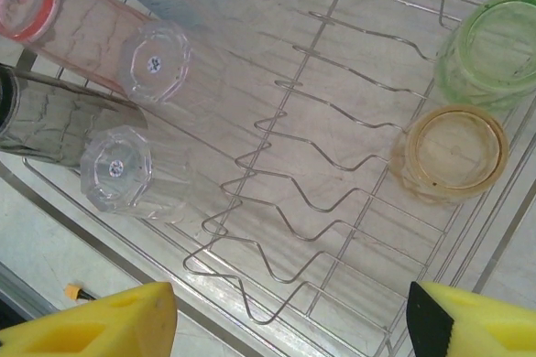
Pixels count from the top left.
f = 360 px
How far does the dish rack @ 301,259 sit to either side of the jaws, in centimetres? To line the gripper up with the dish rack @ 301,259, it needs to move 1.2 cm right.
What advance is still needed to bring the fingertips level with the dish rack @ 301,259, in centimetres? The approach depth from the fingertips to the dish rack @ 301,259 is about 19.5 cm.
